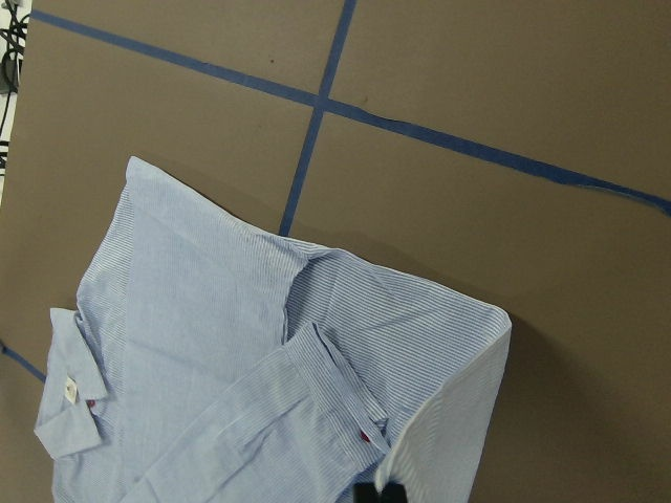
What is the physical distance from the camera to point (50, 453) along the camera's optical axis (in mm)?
581

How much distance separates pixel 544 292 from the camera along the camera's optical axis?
0.325m

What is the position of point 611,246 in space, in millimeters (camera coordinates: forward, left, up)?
(306, -174, 2)

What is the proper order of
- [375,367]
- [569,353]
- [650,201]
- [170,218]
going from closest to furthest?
[650,201], [569,353], [375,367], [170,218]

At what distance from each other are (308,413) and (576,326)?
0.704 ft

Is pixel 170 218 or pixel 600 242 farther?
pixel 170 218

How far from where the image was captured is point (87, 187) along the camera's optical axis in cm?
52.5

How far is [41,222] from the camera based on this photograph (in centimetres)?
56.5

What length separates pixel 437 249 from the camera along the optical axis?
1.171ft

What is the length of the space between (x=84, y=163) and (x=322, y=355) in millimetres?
344

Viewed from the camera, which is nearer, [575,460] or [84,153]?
[575,460]

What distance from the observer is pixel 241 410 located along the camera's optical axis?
438mm

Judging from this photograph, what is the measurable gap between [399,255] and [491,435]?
144 mm

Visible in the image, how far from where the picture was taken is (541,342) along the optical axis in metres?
0.328

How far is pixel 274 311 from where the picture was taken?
1.363 ft

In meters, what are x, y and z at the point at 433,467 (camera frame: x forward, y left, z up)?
(0.202, -0.040, -0.091)

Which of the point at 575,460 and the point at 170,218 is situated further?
the point at 170,218

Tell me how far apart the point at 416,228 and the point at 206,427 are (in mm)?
277

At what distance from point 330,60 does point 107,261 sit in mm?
318

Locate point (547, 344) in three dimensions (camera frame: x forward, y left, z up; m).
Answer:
(0.326, -0.142, -0.063)

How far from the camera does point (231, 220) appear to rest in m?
0.422

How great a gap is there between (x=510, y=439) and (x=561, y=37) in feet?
0.897

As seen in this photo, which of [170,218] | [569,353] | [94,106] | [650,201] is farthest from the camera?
[94,106]
